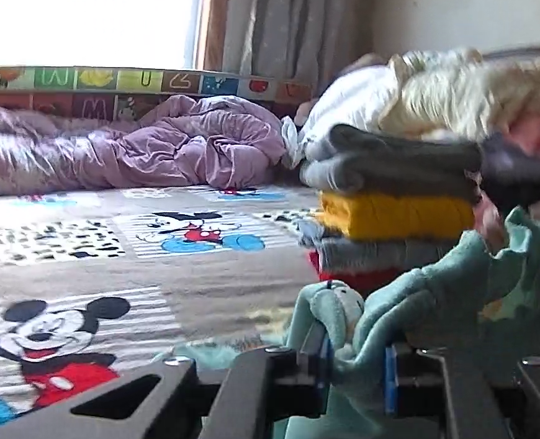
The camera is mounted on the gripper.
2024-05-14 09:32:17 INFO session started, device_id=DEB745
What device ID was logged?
DEB745
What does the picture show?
A gripper holds a teal cloth over a bed with a cartoon-mouse cover, with a stack of folded fabrics and a bunched purple cover behind it.
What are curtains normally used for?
covering windows and blocking light
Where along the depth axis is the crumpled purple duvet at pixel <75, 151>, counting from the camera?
53.3 inches
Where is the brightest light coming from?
the window at the top left
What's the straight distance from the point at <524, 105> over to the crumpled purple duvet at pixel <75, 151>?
49.3 inches
